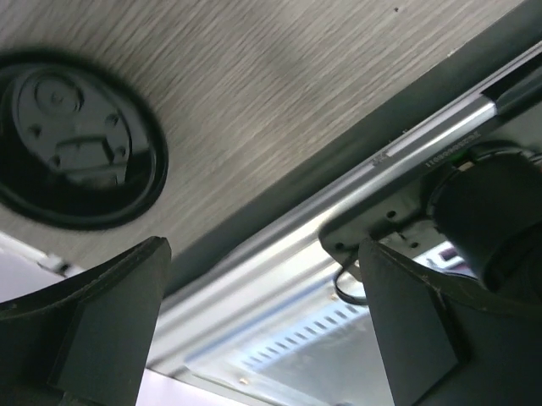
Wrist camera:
**Identify whichever of the spot at column 62, row 390 and the loose black lid near column 77, row 139 lies farther from the camera.**
The loose black lid near column 77, row 139.

**What's the depth of the spot at column 201, row 238 in this frame?**
21.9 cm.

**Estimate how far from the lens the spot at column 35, row 72 is.**
14.3 cm.

**depth of the spot at column 206, row 342**
29.7 cm.

**The spot at column 451, row 224 — depth?**
19.1 cm.

**How far from the camera would you say the spot at column 512, row 211 is?**
15.8 cm.

**Checking: how far is the spot at column 20, row 175 from my camera right now?**
16.8 cm.

